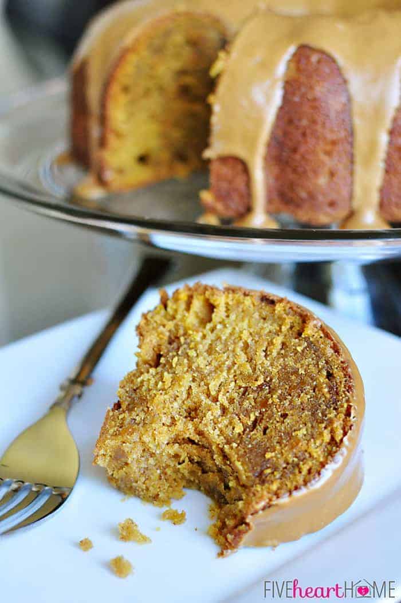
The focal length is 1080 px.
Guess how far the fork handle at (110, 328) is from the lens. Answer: 17.2 in
